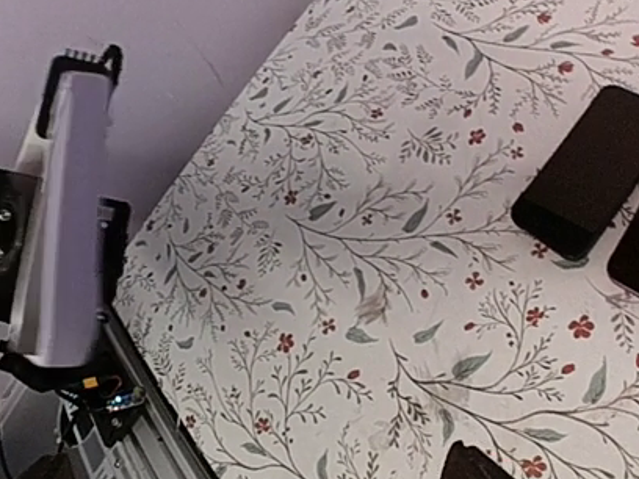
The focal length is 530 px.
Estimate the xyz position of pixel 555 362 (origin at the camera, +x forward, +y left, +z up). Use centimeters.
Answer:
(32.9, -15.8, -8.2)

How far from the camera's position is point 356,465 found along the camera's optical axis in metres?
0.376

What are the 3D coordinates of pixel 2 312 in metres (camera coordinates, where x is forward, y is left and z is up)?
(0.379, 0.256, -0.063)

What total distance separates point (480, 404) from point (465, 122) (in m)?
0.250

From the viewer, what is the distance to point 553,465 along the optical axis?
296 millimetres

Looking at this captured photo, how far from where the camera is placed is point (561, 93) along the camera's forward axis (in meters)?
0.418

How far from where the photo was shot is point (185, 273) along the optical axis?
2.004 feet

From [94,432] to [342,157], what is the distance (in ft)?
1.390

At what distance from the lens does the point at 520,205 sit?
38.7 cm

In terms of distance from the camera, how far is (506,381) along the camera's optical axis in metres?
0.343

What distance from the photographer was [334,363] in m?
0.433

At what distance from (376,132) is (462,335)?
0.239 m

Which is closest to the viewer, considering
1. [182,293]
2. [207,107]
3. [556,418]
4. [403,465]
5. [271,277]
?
[556,418]

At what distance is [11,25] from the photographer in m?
0.567

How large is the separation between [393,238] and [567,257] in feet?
0.512

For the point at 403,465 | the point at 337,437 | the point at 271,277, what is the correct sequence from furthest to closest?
the point at 271,277
the point at 337,437
the point at 403,465

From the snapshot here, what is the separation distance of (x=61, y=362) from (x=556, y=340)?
1.040ft

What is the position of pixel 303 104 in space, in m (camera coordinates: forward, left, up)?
(0.631, 0.018, 0.163)

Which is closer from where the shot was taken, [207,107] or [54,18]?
[54,18]

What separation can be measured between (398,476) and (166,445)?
0.847ft

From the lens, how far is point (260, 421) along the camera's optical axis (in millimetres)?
446

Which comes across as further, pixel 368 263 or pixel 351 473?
pixel 368 263

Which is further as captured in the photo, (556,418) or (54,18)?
(54,18)
